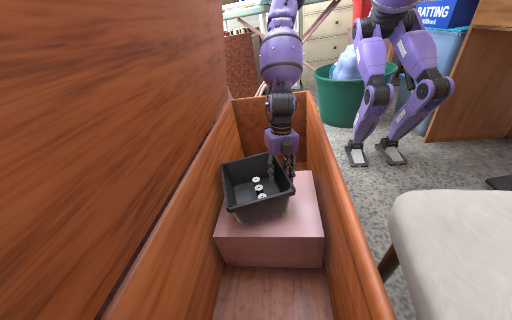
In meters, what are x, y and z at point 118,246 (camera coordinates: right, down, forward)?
(-0.218, 0.137, 0.311)

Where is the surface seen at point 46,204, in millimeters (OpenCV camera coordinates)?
(-219, 46, 204)

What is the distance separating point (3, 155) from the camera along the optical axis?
168 mm

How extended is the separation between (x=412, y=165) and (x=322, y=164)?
2.782 ft

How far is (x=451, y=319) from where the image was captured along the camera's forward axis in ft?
0.617

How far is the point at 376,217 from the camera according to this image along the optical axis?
0.879m

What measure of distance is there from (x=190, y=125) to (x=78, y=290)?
15.89 inches

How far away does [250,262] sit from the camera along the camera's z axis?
695 millimetres

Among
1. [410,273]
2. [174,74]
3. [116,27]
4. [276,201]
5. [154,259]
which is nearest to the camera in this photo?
[410,273]

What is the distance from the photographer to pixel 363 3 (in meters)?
1.630

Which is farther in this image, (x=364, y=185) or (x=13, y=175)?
(x=364, y=185)

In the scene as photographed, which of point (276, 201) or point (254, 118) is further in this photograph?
point (254, 118)

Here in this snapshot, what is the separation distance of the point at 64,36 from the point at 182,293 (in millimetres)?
511

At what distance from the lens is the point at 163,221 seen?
41.2 centimetres

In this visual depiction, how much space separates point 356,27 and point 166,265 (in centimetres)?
125.4

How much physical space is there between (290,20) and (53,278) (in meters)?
0.676

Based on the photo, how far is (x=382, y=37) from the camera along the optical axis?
982 mm

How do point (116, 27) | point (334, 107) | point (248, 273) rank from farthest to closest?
point (334, 107), point (248, 273), point (116, 27)

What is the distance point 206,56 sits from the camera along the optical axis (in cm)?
63.6

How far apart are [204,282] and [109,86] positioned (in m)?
0.551

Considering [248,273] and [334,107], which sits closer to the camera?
[248,273]

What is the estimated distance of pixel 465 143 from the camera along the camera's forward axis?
118.0cm

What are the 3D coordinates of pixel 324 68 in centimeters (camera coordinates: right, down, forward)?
(58.2, -77.8, 166.4)
